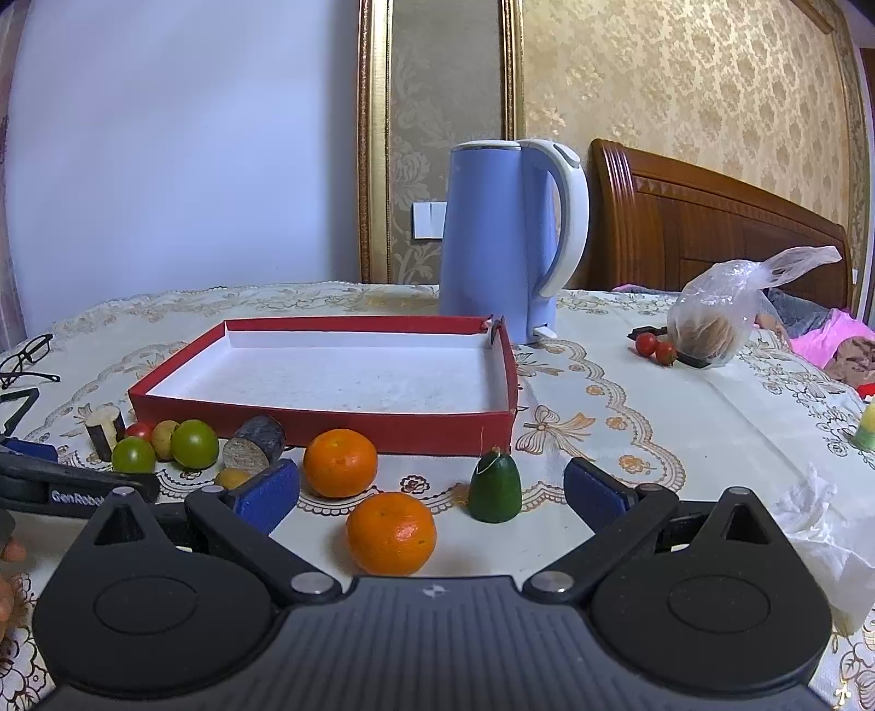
* **object width the small green pointed fruit:** 3 cm
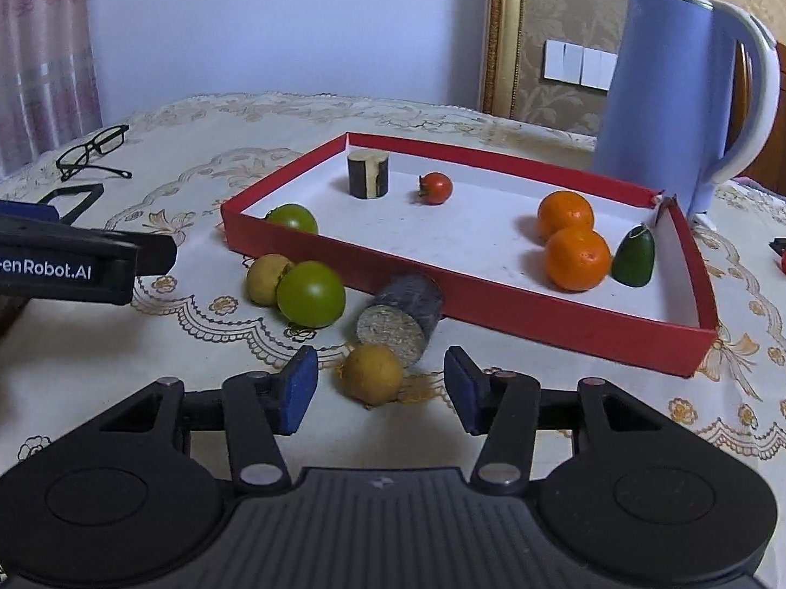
* **object width the cherry tomato located at <435, 187>:** 3 cm
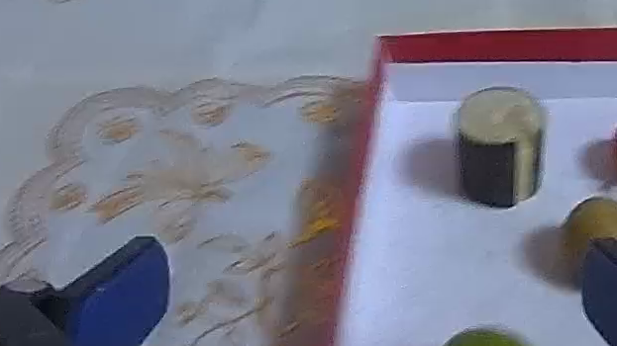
* **object width the cut dark-skinned chunk:** 3 cm
